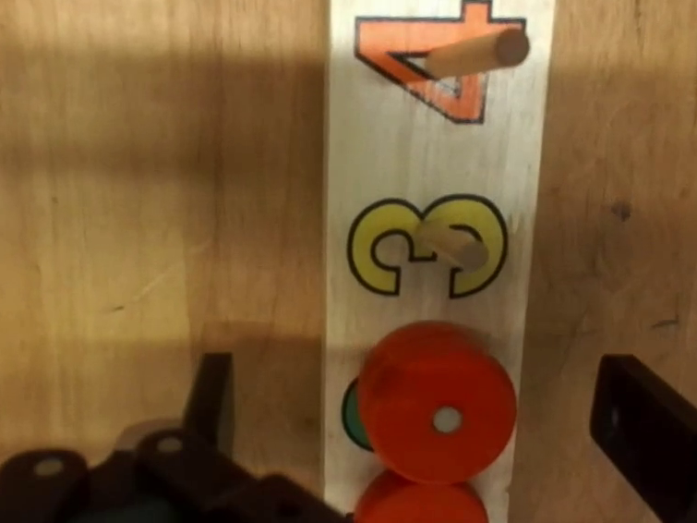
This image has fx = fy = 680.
Query: Point to the peg board, then give the depth in centimeters. Write 'n/a' for anything that's not in the picture.
Result: column 425, row 156, 17 cm
